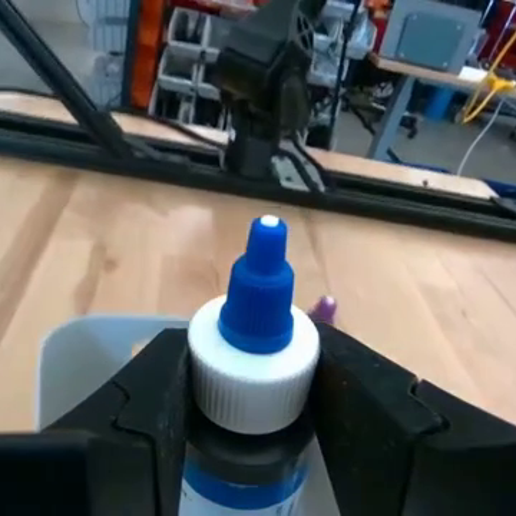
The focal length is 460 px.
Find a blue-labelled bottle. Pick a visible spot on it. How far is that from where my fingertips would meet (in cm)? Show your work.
Where the fingertips would meet: at (247, 338), depth ≈ 10.9 cm
Blue-labelled bottle: at (252, 334), depth ≈ 8.7 cm
Ahead = object depth - fingertip depth = 8.7 - 10.9 = -2.2 cm
Right of the fingertips ≈ -0.1 cm
Down from the fingertips ≈ -0.4 cm
Distance = sqrt(ahead^2 + right^2 + down^2) = sqrt((-2.2)^2 + (-0.1)^2 + (-0.4)^2) = 2.2 cm
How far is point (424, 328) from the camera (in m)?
0.376
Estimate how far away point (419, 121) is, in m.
3.561
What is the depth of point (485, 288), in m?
0.446
